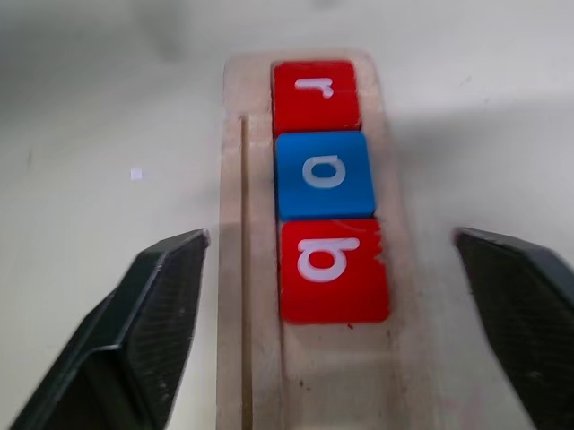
hey which is further back, pixel 257,147 or pixel 293,266
[1] pixel 257,147 [2] pixel 293,266
Answer: 1
What's the distance to pixel 218,74 from the camera position?
[1] 8.9 centimetres [2] 23.3 centimetres [3] 14.4 centimetres
Answer: 3
Does the camera see pixel 277,47 at a greater distance than pixel 519,212?
[1] No [2] Yes
Answer: 2
Less than 17 centimetres between the lens and pixel 337,262?
[1] Yes [2] No
Answer: 1
Along the viewing direction, how far away is pixel 389,260?
[1] 20.8 centimetres [2] 11.2 centimetres [3] 38.5 centimetres [4] 71.2 centimetres
Answer: 2
